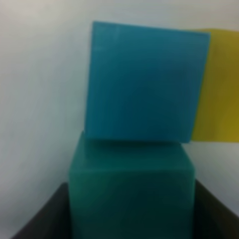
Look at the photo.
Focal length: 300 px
(1) distance camera the sky-blue block at pixel x=142, y=82
Solution: Estimated at 10.5 cm.
(2) distance camera the yellow block at pixel x=235, y=84
Solution: Estimated at 13.2 cm.
(3) distance camera the teal-green block at pixel x=130, y=185
Solution: Estimated at 9.8 cm.
(4) distance camera the spot at x=90, y=225
Solution: Estimated at 10.3 cm.
(5) distance camera the spot at x=85, y=201
Solution: Estimated at 10.0 cm.
(6) distance camera the spot at x=91, y=99
Solution: Estimated at 10.5 cm.
(7) Of the spot at x=179, y=24 and the spot at x=130, y=213, which sits deeper in the scene?
Solution: The spot at x=179, y=24, by depth.
